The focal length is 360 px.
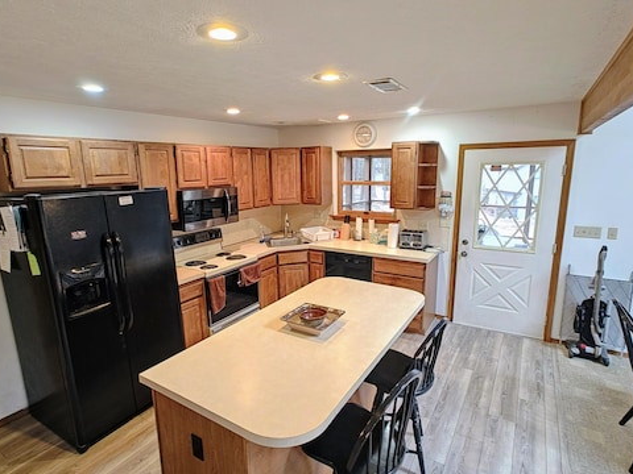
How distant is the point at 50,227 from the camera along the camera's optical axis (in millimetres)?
2134

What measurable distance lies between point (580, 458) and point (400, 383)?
1750 millimetres

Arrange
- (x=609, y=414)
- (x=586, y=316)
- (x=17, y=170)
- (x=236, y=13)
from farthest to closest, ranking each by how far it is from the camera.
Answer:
(x=586, y=316) → (x=609, y=414) → (x=17, y=170) → (x=236, y=13)

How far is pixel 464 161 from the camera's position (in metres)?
4.00

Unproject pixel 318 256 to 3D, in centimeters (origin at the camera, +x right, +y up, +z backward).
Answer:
(2, -24, -445)

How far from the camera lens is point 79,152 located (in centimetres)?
264

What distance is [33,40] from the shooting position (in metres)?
1.46

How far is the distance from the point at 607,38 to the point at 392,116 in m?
2.54

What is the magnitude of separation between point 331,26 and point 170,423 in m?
1.88

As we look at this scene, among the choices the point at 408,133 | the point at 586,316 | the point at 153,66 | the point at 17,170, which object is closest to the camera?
the point at 153,66

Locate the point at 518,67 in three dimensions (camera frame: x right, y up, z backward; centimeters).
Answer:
(118, 100, -213)

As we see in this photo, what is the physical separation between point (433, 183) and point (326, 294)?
2212 millimetres

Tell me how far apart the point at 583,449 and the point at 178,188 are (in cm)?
377

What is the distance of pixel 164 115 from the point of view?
3.53 meters

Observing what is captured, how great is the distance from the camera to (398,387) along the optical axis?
4.91ft

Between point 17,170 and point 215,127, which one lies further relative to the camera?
point 215,127

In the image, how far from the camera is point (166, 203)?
283 cm

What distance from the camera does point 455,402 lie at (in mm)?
2899

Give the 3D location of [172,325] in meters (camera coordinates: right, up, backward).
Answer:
(-1.20, -0.74, -2.93)

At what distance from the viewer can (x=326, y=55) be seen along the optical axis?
1.79 meters

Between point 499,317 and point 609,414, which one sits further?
point 499,317

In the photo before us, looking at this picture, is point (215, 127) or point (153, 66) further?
point (215, 127)

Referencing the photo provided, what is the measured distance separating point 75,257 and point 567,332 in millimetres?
4499
